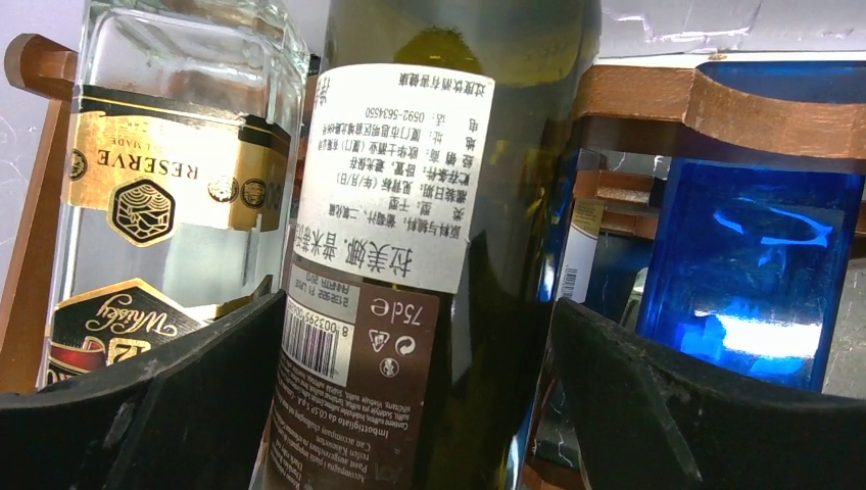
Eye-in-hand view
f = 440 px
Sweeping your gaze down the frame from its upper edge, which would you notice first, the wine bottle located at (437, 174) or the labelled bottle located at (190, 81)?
The labelled bottle.
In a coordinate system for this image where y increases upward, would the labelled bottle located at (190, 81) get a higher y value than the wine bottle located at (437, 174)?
Yes.
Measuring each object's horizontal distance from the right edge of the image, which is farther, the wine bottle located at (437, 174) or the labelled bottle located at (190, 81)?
The labelled bottle.
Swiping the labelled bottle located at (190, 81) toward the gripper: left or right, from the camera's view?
Right.
